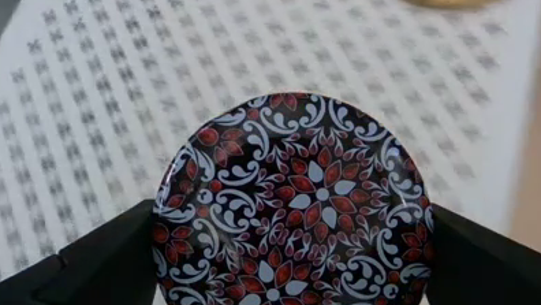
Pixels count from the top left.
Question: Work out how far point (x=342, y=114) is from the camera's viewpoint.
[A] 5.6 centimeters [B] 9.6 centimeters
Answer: B

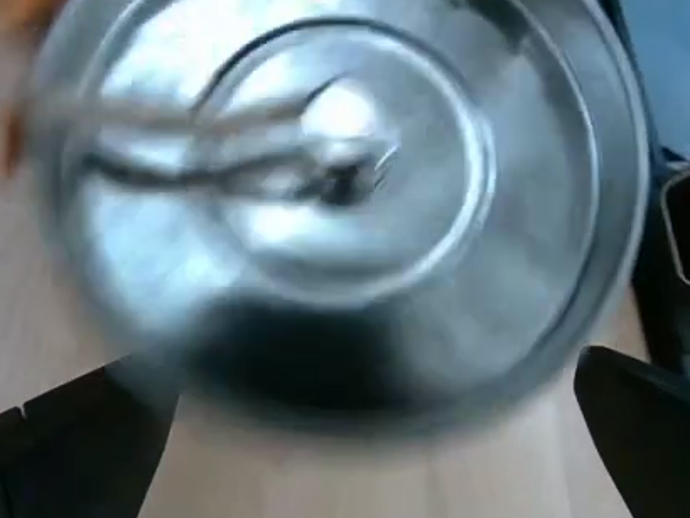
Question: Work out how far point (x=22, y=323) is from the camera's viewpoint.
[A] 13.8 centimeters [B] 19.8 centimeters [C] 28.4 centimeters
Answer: A

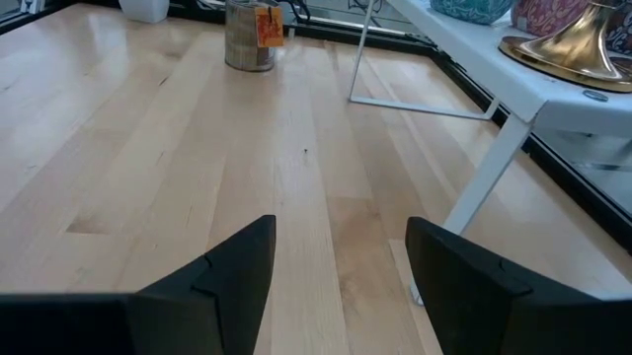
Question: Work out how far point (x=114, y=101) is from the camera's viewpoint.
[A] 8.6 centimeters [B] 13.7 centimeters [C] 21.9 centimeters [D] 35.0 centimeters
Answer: D

